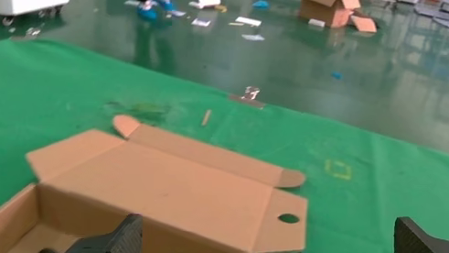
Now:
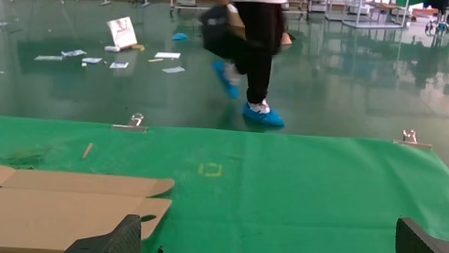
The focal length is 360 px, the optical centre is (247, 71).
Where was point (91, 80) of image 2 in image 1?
[173, 32]
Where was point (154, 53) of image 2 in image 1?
[235, 17]
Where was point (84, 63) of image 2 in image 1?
[169, 15]
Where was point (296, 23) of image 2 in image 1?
[380, 11]
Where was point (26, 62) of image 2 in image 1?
[115, 4]
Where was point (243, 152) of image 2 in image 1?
[371, 156]
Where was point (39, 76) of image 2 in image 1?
[127, 20]
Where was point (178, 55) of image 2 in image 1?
[259, 23]
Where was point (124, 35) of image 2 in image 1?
out of view
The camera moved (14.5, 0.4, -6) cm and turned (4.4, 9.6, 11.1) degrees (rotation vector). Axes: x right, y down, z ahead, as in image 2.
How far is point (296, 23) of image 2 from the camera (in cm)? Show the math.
Same point in image 1: (380, 11)
Lens distortion: small
Corrected for the turn = (380, 11) rotated by (-4.4, -9.6, -11.1) degrees = (304, 24)
Shift in x = 304 - 296 = 8 px, too small to triangulate
Depth by eye ~ 619.0 cm
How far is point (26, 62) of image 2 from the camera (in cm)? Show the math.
Same point in image 1: (115, 4)
Lens distortion: small
Corrected for the turn = (115, 4) rotated by (-4.4, -9.6, -11.1) degrees = (34, 62)
Shift in x = 34 - 26 = 8 px, too small to triangulate
Depth by eye ~ 353.1 cm
